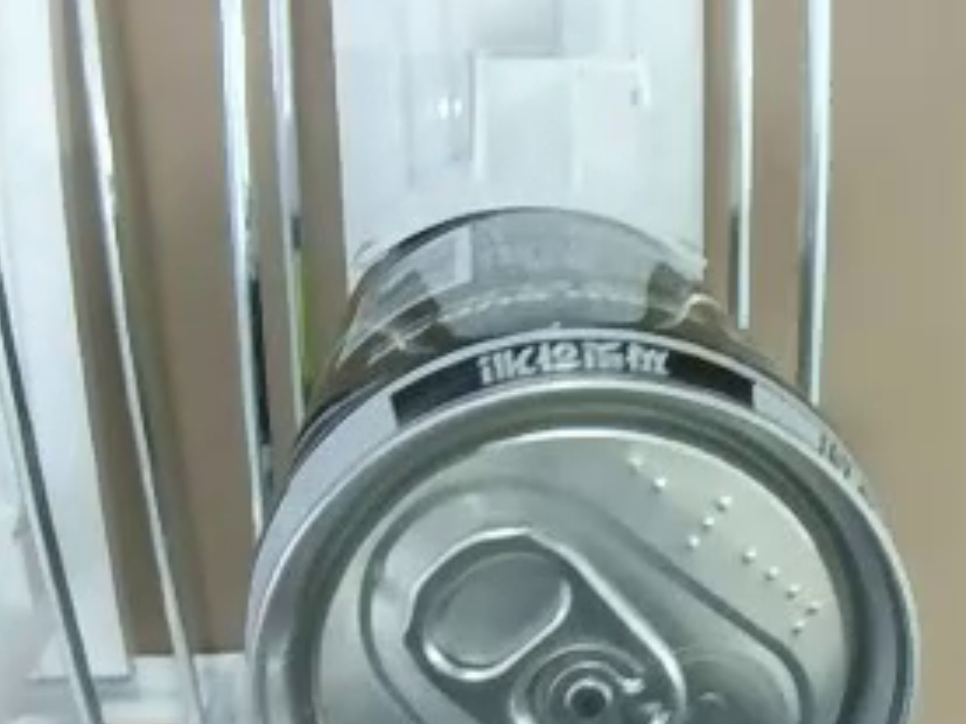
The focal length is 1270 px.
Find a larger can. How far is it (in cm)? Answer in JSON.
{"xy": [586, 620], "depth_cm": 9.8}
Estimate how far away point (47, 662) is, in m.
0.257
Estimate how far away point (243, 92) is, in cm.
21.9
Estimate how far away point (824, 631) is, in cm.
10.0
